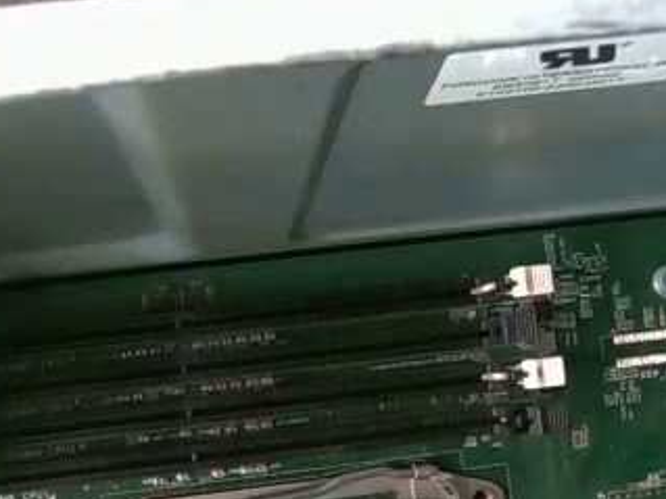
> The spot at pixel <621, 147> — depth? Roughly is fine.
That's 14 cm.
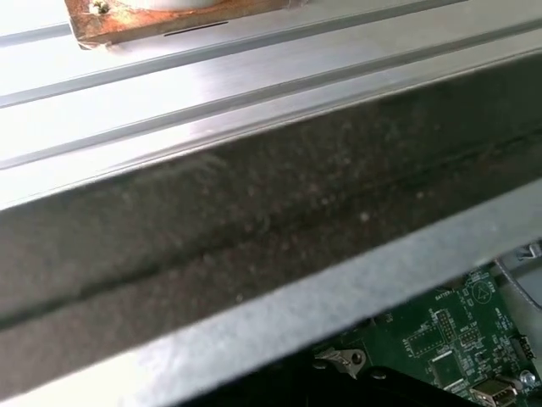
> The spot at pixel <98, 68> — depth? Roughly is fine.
That's 21 cm.
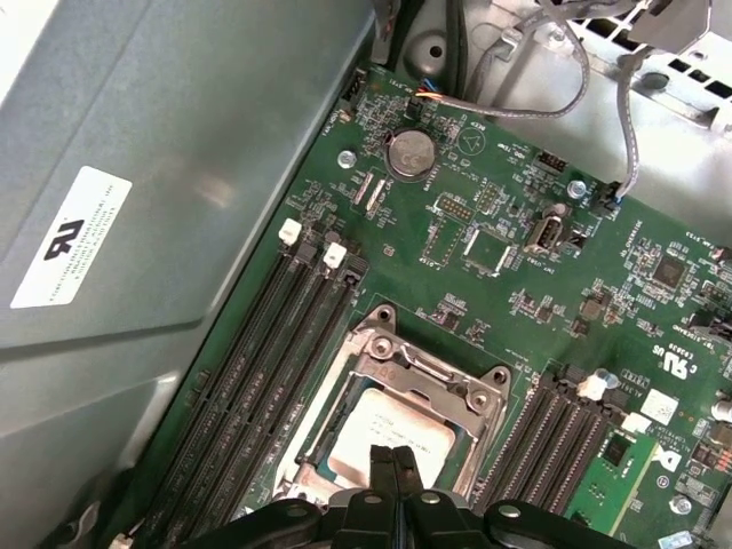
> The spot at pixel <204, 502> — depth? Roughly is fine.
That's 19 cm.
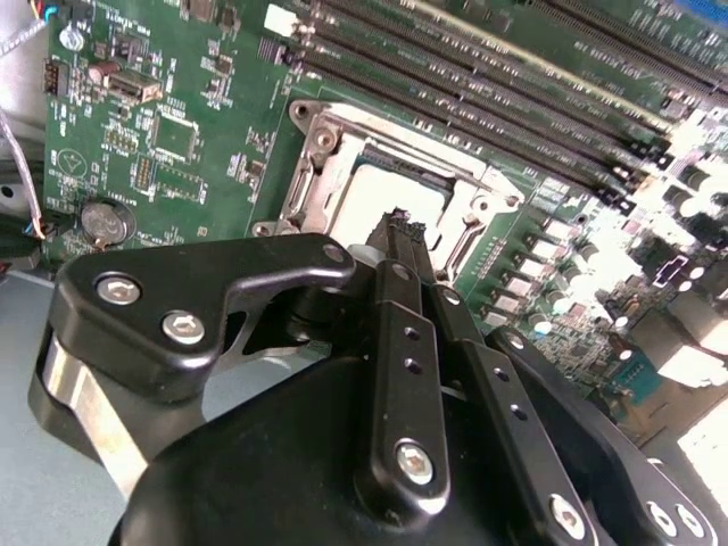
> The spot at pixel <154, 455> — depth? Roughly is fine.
That's 6 cm.
